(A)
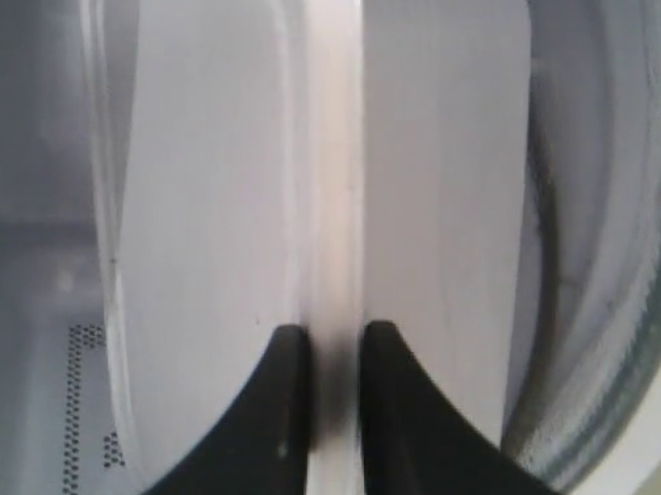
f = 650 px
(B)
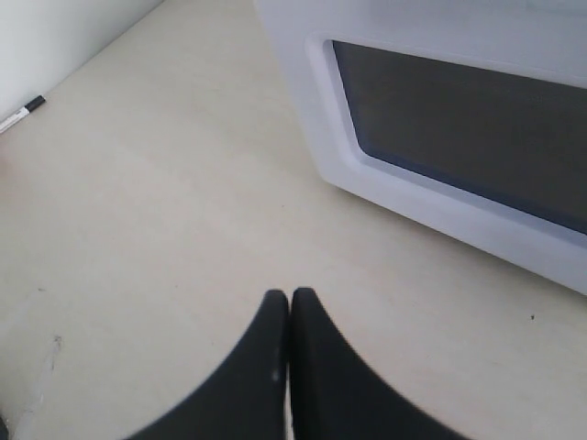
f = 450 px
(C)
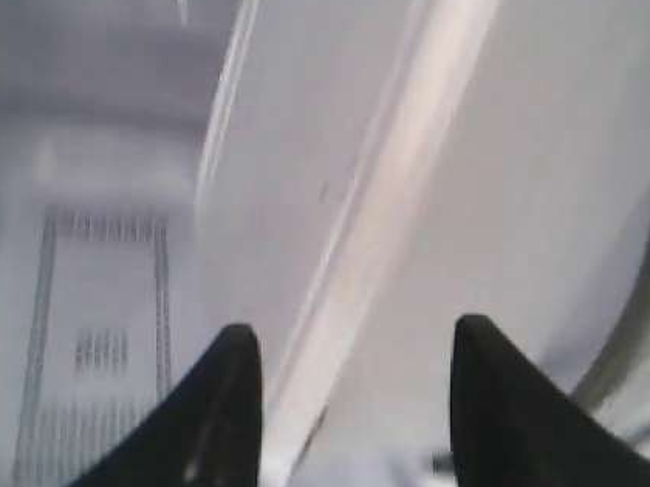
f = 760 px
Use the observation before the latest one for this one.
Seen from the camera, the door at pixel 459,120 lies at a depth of eleven inches.
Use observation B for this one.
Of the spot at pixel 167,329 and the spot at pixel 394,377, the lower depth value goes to the spot at pixel 394,377.
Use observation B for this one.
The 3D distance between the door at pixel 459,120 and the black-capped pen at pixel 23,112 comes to thirty-two inches.
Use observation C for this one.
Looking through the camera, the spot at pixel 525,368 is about four inches away.
